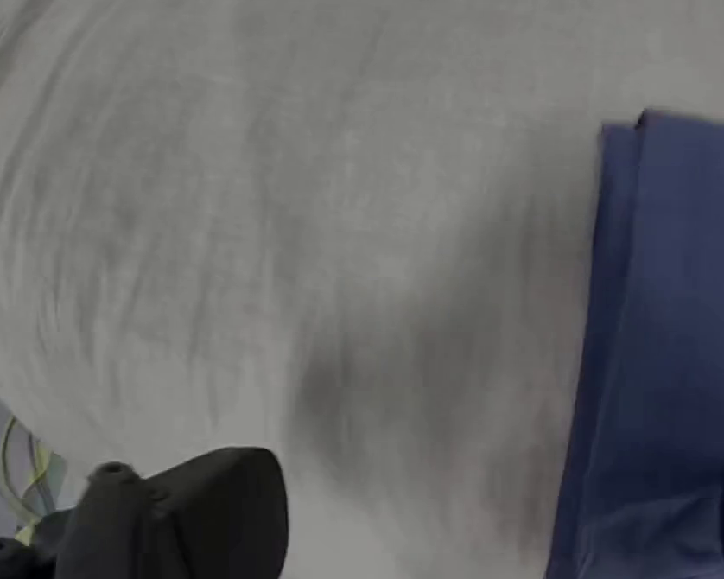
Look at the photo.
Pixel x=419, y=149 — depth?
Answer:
17.8 cm
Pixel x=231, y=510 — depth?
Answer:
9.0 cm
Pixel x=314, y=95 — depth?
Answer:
20.0 cm
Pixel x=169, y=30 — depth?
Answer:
24.7 cm
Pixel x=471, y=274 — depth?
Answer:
15.8 cm
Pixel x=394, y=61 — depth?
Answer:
19.6 cm
